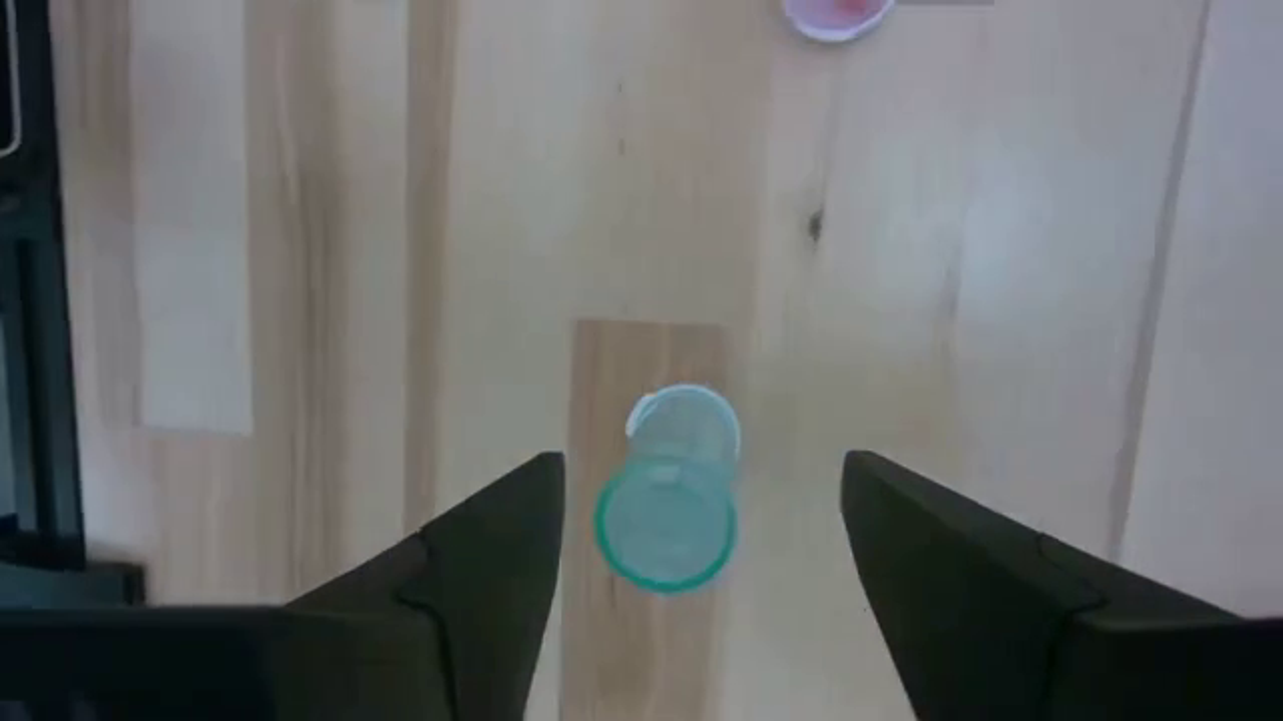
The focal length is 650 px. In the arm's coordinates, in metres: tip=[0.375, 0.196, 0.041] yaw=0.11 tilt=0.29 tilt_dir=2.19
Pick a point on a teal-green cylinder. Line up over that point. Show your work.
Teal-green cylinder: pixel (672, 493)
Spot straight below the gripper: (706, 473)
Gap right in the picture ≈ -0.004 m
Gap up in the picture ≈ -0.001 m
Picture right, in the arm's axes = (cos(yaw), sin(yaw)) = (cos(0.11), sin(0.11)) = (0.994, 0.110)
Picture up, in the arm's axes = (-sin(yaw), cos(yaw)) = (-0.110, 0.994)
Move = gap right × picture right + gap up × picture up = -0.004 × (0.994, 0.110) + (-0.001) × (-0.110, 0.994) = (-0.004, -0.001) m
Target = tip + move = (0.375, 0.196) + (-0.004, -0.001) = (0.371, 0.195) m
Length of the move = √((-0.004)² + (-0.001)²) = 0.004 m
Lined up before moving (within 0.02 m)? 0.004 < 0.02, so yes
